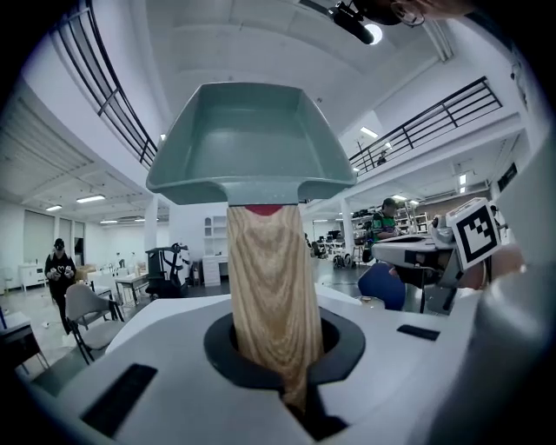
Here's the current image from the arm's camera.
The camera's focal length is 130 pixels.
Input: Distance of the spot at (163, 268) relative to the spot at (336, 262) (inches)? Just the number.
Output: 176
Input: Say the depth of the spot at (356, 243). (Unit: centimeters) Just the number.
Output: 338
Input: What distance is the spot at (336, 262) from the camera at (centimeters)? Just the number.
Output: 382
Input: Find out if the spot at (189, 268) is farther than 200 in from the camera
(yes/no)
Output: no
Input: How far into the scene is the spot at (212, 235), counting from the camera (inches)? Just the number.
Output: 135
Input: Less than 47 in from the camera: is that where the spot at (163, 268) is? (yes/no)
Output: no
